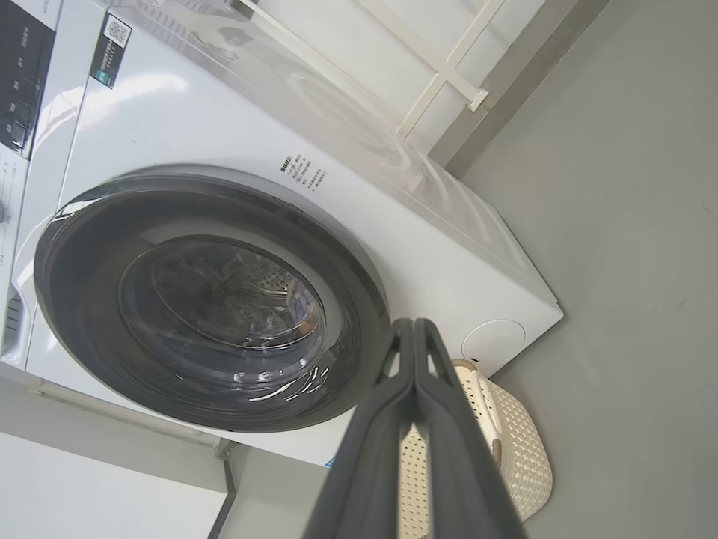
[request] please estimate depth for the spot at [98, 162]
Answer in a sentence.
[reply] That's 41.1 centimetres.
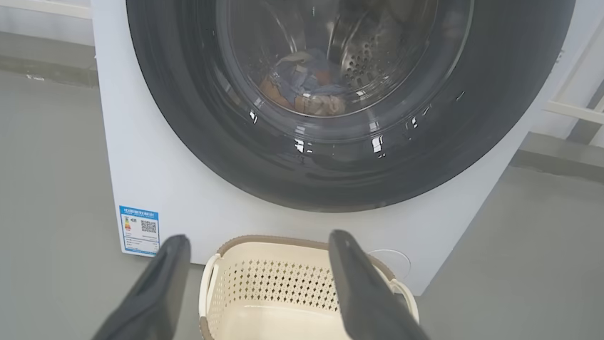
[request] please estimate depth for the spot at [86, 264]
Answer in a sentence.
[reply] That's 56.2 centimetres.
